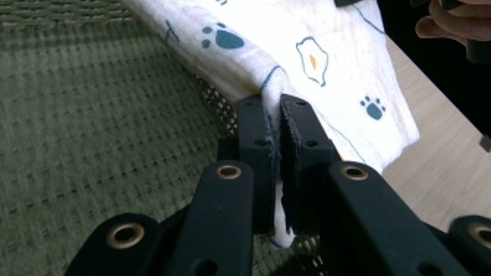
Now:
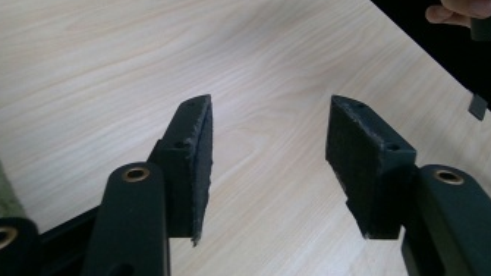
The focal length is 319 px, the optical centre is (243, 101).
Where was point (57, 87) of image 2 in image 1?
hidden
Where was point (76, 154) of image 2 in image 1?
hidden
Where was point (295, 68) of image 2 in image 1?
hidden
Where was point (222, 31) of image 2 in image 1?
hidden
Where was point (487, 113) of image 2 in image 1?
out of view
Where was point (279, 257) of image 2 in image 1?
hidden
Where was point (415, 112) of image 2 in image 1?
[441, 138]
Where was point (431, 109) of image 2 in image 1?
[452, 138]
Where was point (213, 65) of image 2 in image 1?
hidden
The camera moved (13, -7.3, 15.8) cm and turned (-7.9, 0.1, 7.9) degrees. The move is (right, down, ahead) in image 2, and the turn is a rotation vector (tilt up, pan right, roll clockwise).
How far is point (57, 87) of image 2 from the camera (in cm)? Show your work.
Same point in image 1: hidden, so can't triangulate
Depth: about 25.8 cm
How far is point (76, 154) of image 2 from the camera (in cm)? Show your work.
Same point in image 1: hidden, so can't triangulate
Depth: about 23.6 cm
